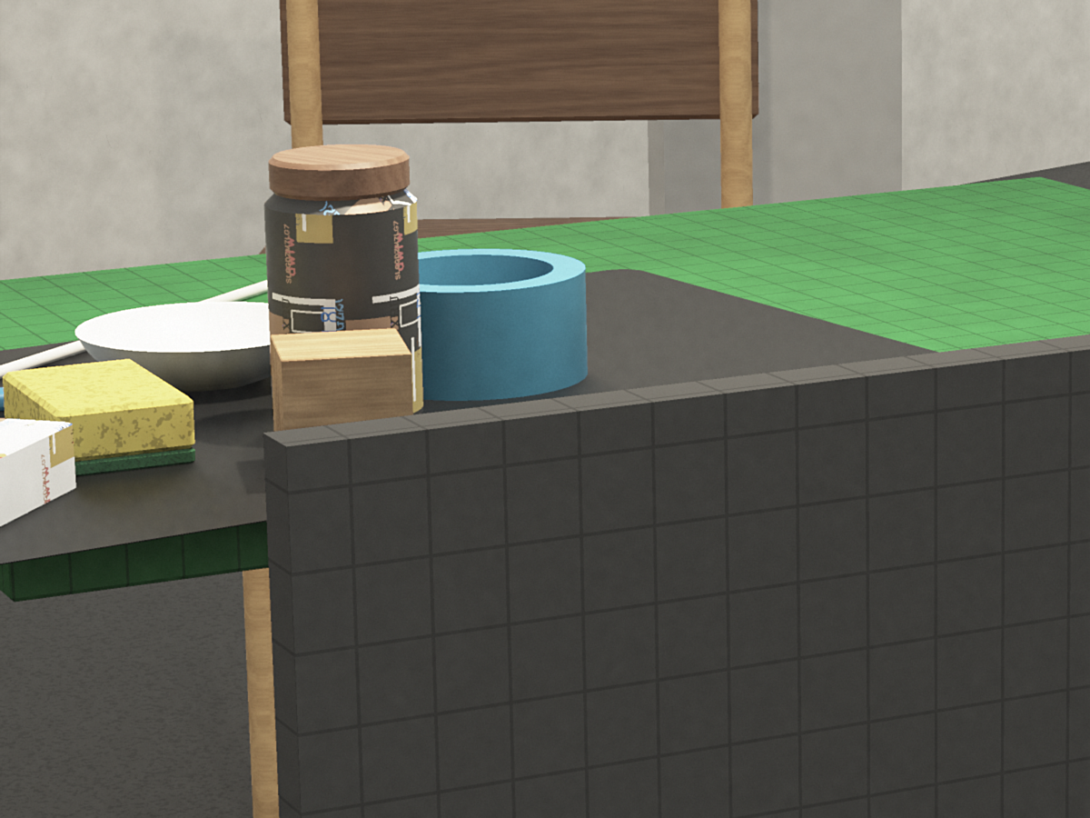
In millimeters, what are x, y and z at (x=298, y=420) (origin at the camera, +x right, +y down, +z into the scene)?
(-97, 4, 1443)

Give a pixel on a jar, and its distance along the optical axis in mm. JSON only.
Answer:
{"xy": [343, 245], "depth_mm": 1503}

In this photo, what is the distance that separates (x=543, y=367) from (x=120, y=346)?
0.203 meters

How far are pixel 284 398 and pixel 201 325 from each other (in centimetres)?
26.1

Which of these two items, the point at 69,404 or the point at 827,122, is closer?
the point at 69,404

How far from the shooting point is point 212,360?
159.5cm

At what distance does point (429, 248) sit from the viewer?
1.965 metres

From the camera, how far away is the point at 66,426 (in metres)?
1.443

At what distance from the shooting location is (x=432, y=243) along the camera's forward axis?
1.981 metres

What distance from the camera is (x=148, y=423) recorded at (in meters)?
1.480

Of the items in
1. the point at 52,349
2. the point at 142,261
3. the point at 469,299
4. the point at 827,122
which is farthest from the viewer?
the point at 142,261

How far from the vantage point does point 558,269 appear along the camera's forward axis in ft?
5.348

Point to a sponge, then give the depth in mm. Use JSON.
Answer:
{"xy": [107, 413], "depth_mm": 1473}

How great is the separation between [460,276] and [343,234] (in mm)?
177

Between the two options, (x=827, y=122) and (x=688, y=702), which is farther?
(x=827, y=122)

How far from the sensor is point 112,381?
1.520 metres

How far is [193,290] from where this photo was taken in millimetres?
1863

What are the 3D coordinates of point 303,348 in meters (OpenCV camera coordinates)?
(-0.096, -0.024, 1.458)

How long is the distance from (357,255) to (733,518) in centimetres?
42.0
